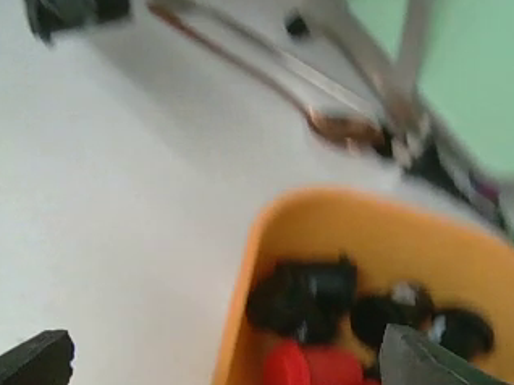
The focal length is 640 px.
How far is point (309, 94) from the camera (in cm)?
46.7
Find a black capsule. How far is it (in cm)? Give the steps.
Position in the image: (459, 330)
Edge pixels: (433, 317), (493, 347)
Apparent size = √((493 - 433)² + (347 - 317)²) = 67 px
Physical size ≈ 3.5 cm
Depth = focal length × physical size / apparent size = 640 × 3.5 / 67 = 33.4 cm
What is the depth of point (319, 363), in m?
0.308
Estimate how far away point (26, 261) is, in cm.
34.3
